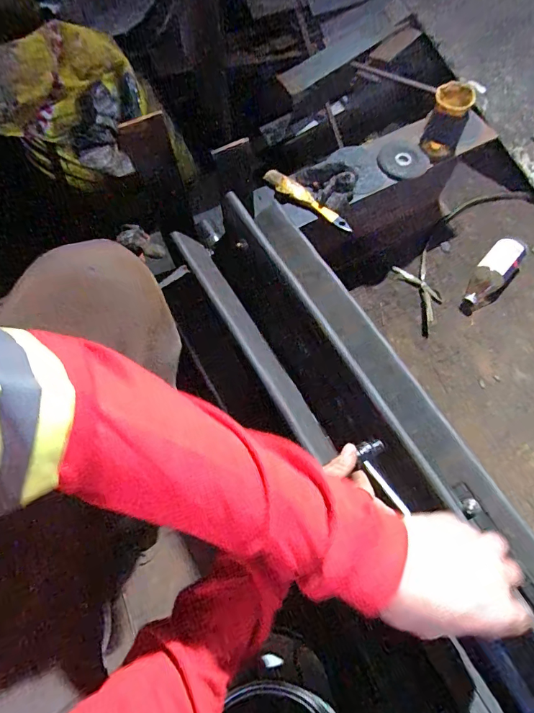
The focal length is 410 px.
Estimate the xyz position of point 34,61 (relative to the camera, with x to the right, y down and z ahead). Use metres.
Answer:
(-0.290, -0.368, 0.509)

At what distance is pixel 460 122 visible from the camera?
67.7 centimetres

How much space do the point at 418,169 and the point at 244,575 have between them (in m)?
0.67

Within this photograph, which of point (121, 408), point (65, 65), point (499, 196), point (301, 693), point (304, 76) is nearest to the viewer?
point (121, 408)

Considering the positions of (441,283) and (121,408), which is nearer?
(121,408)

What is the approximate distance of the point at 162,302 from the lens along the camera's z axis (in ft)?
1.19

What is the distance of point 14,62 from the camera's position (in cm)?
47.9

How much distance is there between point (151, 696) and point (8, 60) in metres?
0.65

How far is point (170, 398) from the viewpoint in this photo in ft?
0.83

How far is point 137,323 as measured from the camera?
1.185 ft

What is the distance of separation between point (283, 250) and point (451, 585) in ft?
1.39

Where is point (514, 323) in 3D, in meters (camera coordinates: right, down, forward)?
(0.500, -0.066, 0.825)

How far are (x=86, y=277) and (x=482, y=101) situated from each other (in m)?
0.94

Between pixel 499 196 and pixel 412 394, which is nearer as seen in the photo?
pixel 412 394

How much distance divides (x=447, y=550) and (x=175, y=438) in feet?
0.65

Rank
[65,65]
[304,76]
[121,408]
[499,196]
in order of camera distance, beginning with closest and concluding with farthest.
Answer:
[121,408], [65,65], [304,76], [499,196]

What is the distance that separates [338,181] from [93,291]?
45.4 centimetres

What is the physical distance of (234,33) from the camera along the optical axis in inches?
32.54

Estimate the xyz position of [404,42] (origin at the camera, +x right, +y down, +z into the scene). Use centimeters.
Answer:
(28.1, -64.3, 83.6)

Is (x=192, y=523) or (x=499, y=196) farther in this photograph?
(x=499, y=196)

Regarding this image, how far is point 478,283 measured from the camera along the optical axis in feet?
2.71

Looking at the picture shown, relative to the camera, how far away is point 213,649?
305 millimetres

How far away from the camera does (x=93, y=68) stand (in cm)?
60.5
